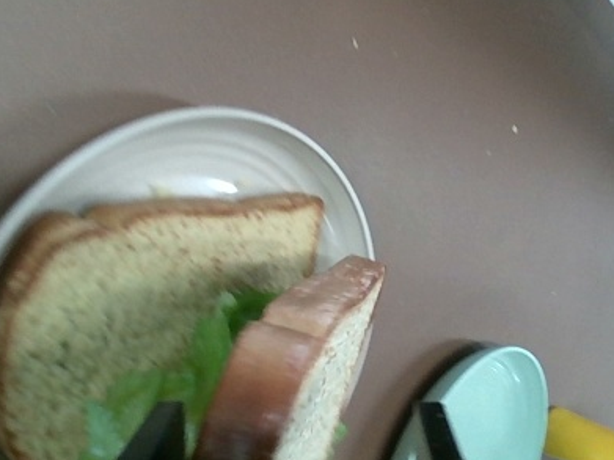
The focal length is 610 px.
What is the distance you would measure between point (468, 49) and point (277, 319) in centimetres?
27.9

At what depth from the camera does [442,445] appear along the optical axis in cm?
13.3

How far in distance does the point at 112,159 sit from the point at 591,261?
0.499m

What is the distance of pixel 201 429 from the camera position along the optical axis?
14.0cm

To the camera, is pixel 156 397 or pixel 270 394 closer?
pixel 270 394

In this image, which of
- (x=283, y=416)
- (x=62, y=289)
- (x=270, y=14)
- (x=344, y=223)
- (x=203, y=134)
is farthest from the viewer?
(x=344, y=223)

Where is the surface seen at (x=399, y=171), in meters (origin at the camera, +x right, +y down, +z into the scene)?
(0.055, -0.035, 0.358)

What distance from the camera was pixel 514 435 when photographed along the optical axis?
1.656 ft

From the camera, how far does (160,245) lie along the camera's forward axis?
0.236m

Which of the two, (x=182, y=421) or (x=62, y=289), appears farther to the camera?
(x=62, y=289)

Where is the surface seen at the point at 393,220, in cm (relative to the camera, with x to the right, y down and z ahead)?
(5.2, -0.6, 36.4)

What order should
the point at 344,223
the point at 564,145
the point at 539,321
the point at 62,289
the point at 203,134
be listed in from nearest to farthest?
the point at 62,289
the point at 203,134
the point at 344,223
the point at 564,145
the point at 539,321

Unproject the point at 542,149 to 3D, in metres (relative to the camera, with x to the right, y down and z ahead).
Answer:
(0.187, -0.064, 0.470)

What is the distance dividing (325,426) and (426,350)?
0.210 metres

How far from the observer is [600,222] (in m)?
0.575

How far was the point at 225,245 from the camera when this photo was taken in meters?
0.258

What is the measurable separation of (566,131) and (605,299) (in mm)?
223

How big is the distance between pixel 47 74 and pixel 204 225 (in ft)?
0.262

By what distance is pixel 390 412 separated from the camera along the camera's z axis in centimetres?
40.2

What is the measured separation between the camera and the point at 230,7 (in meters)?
0.260

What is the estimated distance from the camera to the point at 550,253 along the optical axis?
1.687 feet

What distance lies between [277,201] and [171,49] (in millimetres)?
79

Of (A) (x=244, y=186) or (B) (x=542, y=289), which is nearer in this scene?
(A) (x=244, y=186)
